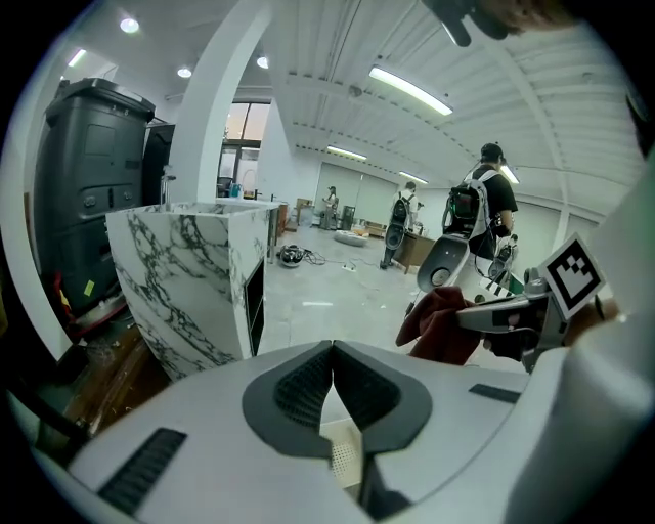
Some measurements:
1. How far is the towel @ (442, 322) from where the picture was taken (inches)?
6.8 inches
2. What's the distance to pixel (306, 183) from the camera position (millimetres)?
5348 millimetres
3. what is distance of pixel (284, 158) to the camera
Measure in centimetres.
485.6 centimetres
